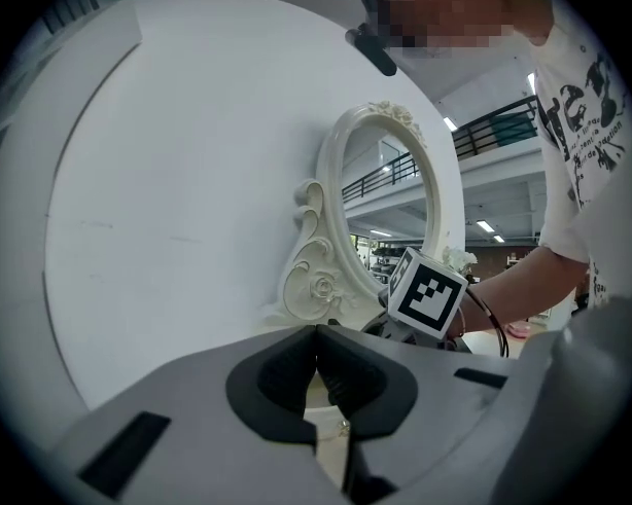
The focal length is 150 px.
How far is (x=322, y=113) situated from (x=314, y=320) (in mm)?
595

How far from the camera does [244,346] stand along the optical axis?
7.3 cm

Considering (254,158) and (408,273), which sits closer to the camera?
(408,273)

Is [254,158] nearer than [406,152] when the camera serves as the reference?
Yes

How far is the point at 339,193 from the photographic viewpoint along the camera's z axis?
0.348 metres

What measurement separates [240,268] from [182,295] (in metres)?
0.163

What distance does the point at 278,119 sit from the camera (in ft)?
1.158

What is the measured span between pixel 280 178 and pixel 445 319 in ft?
1.354

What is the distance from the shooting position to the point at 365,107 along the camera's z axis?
377 millimetres

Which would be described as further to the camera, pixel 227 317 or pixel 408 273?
pixel 227 317

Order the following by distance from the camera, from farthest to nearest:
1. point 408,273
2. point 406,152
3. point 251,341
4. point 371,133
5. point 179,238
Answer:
point 406,152 > point 371,133 > point 179,238 > point 408,273 > point 251,341

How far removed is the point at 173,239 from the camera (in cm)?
29.4

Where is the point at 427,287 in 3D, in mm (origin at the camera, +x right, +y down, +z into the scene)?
(104, 33, 126)

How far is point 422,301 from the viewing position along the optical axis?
12.7 centimetres

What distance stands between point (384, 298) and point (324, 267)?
176mm

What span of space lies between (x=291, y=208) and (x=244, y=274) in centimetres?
19.8

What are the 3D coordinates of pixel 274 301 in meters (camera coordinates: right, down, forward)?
(-0.103, 0.123, 0.370)

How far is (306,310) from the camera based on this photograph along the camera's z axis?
0.341m

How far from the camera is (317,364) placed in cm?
10.0

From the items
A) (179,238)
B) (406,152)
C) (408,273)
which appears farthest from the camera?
(406,152)

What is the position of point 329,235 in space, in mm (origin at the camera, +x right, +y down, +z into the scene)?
(31, -40, 350)

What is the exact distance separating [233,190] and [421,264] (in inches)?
15.54

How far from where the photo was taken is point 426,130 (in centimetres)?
57.2
